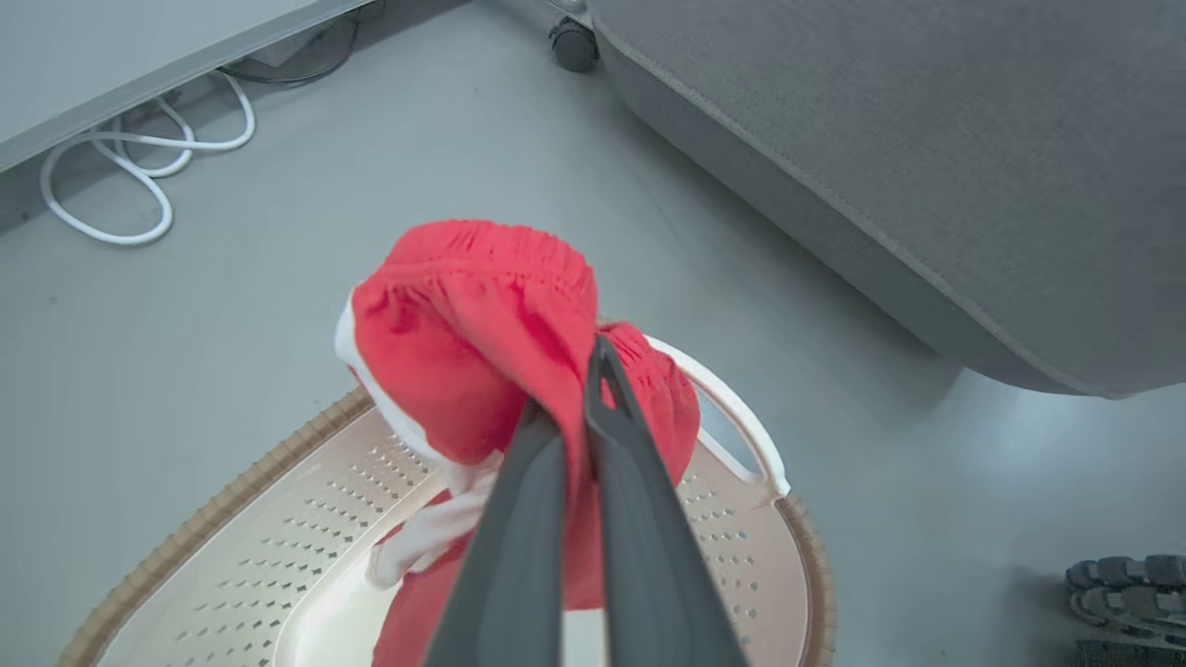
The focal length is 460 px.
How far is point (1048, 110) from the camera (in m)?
0.232
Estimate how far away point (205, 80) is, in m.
0.466
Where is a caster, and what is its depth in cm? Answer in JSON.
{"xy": [574, 43], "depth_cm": 52.9}
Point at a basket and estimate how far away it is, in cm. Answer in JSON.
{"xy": [248, 594], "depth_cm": 23.1}
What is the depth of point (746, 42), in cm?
32.3
